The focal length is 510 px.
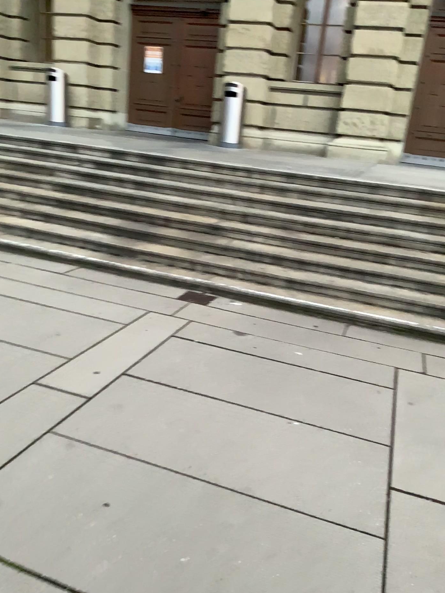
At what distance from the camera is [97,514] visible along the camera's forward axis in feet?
6.94

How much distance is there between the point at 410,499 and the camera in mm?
2392

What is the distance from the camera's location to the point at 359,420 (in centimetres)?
306

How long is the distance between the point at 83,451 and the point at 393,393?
2.07 metres

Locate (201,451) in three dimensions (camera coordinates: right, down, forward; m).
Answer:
(-0.11, 0.79, 2.61)

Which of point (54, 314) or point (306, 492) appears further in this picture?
point (54, 314)

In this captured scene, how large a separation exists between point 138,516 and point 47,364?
4.94 feet

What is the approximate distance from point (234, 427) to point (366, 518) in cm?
87

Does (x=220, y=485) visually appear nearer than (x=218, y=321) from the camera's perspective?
Yes

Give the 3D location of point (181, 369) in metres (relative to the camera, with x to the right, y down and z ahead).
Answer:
(-0.28, 0.50, 3.48)

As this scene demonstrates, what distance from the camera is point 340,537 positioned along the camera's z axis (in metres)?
2.12

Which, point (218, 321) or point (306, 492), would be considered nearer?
point (306, 492)

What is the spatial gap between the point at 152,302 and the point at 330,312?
5.50ft

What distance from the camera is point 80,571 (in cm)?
184

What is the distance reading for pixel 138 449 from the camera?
8.44 ft

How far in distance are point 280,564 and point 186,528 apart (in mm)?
399

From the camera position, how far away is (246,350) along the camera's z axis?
3895 millimetres

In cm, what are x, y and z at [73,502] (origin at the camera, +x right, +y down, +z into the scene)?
(-63, 87, 216)

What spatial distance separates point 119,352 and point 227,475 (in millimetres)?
1463

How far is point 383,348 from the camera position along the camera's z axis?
4.24 metres

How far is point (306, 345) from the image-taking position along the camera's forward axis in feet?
13.5
